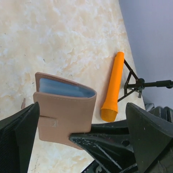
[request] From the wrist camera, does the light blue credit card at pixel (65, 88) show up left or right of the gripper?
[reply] Left.
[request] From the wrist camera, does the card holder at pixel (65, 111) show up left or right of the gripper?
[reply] Left.
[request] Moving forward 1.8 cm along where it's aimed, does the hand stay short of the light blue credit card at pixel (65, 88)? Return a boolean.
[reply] True
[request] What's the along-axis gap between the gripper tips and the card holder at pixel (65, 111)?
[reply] 1.5 cm.
